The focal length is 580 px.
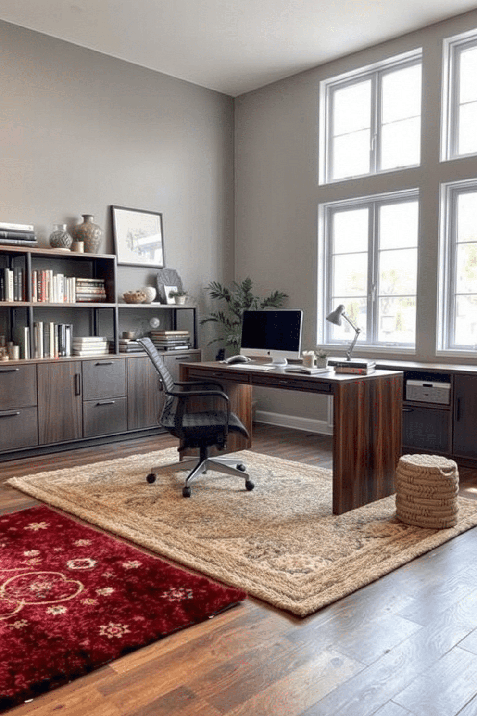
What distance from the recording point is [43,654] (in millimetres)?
1876

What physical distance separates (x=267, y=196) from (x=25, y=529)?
14.2 ft

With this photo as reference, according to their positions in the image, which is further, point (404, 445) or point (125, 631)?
point (404, 445)

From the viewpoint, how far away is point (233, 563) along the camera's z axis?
2.55 m

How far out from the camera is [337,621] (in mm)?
2109

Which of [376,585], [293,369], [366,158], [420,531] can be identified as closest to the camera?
[376,585]

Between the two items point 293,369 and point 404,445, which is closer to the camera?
point 293,369

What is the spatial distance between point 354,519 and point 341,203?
11.1 feet

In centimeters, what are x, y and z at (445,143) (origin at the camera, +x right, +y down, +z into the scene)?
(170, -177, 475)

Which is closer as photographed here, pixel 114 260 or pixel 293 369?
pixel 293 369

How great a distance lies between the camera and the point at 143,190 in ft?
18.4

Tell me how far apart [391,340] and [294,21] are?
110 inches

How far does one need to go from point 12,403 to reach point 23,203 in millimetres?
1675

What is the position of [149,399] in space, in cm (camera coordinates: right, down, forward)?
(-80, 38, 522)

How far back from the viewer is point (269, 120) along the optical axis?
6.03 metres

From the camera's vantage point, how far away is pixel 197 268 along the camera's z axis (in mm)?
6141

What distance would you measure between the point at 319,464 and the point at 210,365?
1156mm

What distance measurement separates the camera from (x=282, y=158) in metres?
5.94

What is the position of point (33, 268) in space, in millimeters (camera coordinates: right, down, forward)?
(-1709, -743, 4809)

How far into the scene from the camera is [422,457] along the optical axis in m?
3.19

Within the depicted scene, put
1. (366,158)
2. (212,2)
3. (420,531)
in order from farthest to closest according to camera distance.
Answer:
1. (366,158)
2. (212,2)
3. (420,531)

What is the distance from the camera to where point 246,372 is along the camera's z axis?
12.0 ft

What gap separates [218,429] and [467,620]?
67.7 inches
